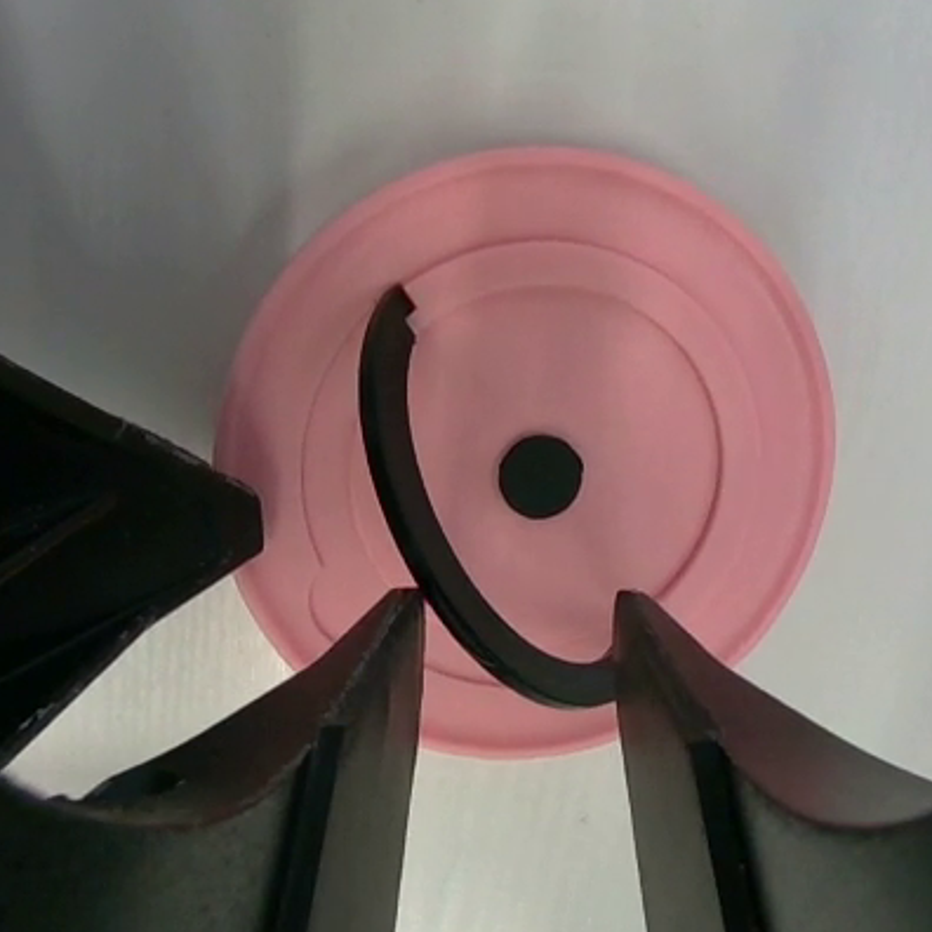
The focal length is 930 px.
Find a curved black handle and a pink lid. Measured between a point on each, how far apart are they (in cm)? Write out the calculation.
Curved black handle: pixel (551, 681), depth: about 16.1 cm
Pink lid: pixel (603, 311), depth: about 18.9 cm
Offset in the image plane: about 7.1 cm
Depth offset = 18.9 - 16.1 = 2.8 cm
Total distance = sqrt(offset in the image plane^2 + depth offset^2) = sqrt(7.1^2 + 2.8^2) = 7.6 cm
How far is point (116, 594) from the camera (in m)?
0.141
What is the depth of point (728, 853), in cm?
6.6
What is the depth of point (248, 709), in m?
0.095
